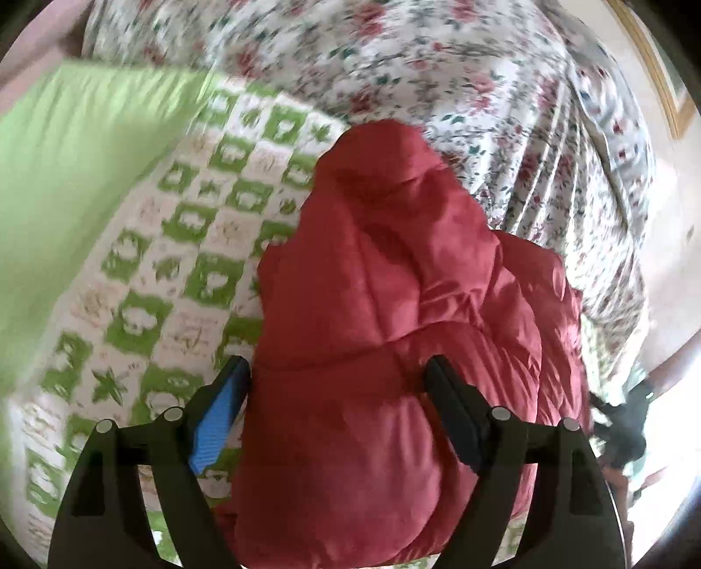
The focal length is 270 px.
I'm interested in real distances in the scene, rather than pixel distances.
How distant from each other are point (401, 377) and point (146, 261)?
0.198m

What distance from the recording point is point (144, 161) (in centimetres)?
19.7

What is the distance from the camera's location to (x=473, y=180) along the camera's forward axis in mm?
312

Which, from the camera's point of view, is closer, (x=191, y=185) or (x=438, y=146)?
(x=191, y=185)

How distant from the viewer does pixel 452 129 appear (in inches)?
9.96

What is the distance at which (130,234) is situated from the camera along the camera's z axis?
0.572 feet

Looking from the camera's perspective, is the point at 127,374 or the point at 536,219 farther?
the point at 536,219

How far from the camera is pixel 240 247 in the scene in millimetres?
219

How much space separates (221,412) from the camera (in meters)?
0.081

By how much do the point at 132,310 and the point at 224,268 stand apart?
0.271 feet

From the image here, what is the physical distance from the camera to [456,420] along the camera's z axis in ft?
0.251

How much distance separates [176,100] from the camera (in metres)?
0.206

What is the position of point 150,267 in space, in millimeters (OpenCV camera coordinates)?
(-146, -15, 173)

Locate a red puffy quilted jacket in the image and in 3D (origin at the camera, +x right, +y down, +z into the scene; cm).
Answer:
(385, 306), at (2.0, 0.9, 11.3)

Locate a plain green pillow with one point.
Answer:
(75, 166)

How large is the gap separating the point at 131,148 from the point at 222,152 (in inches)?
4.26

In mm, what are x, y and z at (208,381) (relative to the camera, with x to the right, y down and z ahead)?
(-87, 64, 159)

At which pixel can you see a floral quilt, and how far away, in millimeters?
(438,65), 198 millimeters

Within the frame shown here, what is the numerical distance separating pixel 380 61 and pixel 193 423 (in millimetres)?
323

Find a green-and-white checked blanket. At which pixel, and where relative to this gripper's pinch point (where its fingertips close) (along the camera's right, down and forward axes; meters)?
[175, 244], offset (-0.134, -0.069, 0.061)

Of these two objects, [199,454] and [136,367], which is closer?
[199,454]
